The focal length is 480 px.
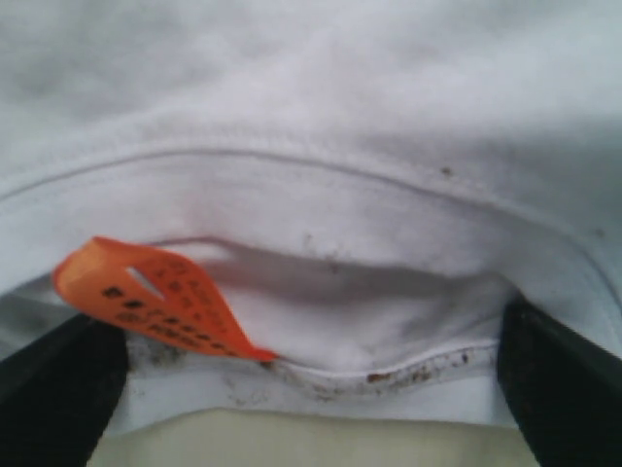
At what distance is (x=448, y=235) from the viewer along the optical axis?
100 mm

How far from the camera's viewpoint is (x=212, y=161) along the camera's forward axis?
0.096 metres

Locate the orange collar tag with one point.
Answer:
(146, 297)

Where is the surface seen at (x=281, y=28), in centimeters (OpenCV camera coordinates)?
(-0.5, -3.3, 8.7)

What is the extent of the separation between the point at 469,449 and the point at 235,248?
0.290 ft

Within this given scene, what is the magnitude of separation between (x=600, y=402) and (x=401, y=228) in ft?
0.149

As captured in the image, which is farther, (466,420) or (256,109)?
(466,420)

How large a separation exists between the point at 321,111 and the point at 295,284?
0.132 ft

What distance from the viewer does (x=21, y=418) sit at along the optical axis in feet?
0.259

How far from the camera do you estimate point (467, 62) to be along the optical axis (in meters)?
0.088

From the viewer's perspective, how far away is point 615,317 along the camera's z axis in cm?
11.1

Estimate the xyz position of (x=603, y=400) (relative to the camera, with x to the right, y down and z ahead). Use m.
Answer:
(0.050, 0.032, 0.082)

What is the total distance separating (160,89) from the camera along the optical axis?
0.303 ft

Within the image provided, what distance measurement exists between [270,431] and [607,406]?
83 millimetres

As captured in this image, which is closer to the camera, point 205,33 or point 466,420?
point 205,33

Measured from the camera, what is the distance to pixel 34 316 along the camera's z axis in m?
0.112

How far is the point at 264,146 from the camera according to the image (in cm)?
9.2
